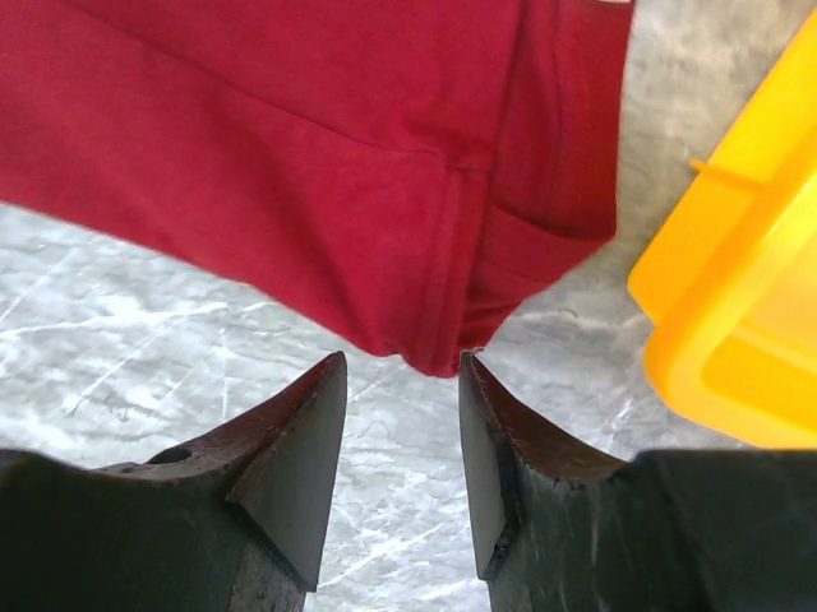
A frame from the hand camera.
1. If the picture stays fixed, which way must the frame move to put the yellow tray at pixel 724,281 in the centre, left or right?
Right.
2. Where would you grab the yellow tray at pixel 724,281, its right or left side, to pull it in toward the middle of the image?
Left.
